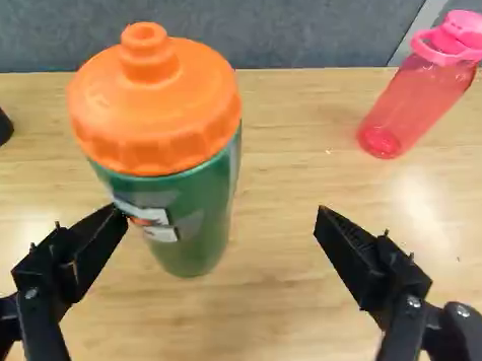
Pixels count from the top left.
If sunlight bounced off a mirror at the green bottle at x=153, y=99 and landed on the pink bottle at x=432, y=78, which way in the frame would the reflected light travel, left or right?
right
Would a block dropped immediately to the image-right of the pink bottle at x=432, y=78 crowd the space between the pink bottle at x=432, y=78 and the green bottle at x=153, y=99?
no
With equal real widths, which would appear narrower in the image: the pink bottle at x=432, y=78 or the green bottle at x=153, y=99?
the pink bottle
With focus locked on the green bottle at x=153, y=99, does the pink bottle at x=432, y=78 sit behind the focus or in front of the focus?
behind the focus
